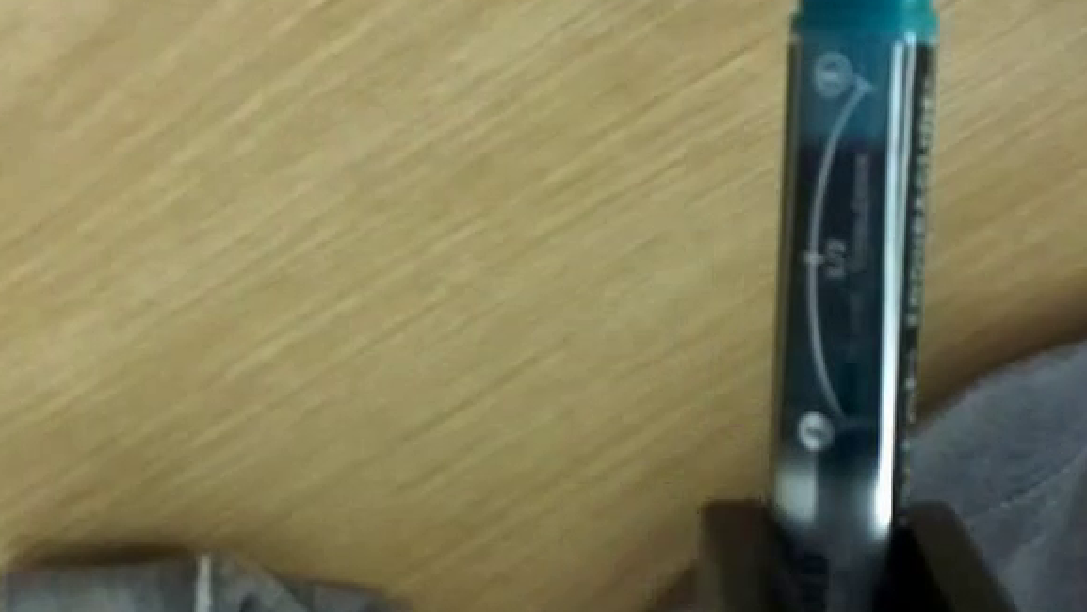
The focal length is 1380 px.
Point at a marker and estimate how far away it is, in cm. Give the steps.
Location: (856, 234)
Endpoints: (779, 297), (920, 305)
Size in the image = √((920 - 779)² + (305 - 297)²) = 141 px
Actual size ≈ 1.5 cm
Depth = focal length × actual size / size in the image = 1380 × 1.5 / 141 = 14.7 cm
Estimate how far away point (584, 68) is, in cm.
25.7
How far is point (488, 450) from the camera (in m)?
0.29
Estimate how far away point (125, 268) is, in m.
0.26
